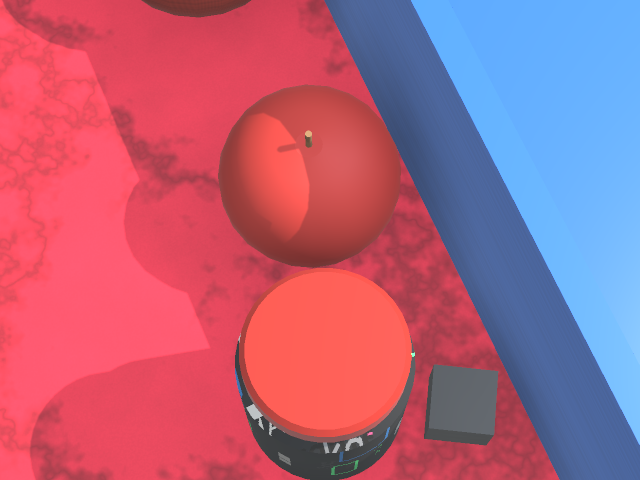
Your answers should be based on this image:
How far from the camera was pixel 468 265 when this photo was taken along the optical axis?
1.639ft

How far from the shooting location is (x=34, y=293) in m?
0.520

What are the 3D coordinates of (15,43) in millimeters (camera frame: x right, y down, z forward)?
(-132, -85, 555)

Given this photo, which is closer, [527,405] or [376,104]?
[527,405]

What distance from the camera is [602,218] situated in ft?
1.728

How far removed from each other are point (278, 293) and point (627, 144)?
0.192 metres

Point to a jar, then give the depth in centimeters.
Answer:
[325, 372], 41.2 centimeters

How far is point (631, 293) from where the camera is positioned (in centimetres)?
51.7

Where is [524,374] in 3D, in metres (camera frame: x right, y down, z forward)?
(0.077, 0.051, 0.483)

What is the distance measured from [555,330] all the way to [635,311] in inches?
4.25

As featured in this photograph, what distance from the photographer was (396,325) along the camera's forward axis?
0.417 m

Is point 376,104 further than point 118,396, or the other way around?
point 376,104

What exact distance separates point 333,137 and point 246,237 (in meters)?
0.053

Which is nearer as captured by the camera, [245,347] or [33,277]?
[245,347]

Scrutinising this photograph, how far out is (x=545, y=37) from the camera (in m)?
0.552

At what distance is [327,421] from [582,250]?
164 mm

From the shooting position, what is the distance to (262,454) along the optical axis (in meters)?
0.500

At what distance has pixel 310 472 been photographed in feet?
1.546
